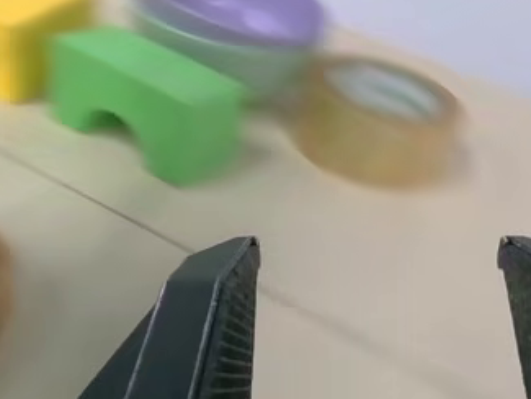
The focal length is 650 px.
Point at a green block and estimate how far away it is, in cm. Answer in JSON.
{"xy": [180, 107], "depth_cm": 33.7}
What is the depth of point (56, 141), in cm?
37.0
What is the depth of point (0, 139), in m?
0.356
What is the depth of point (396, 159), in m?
0.406
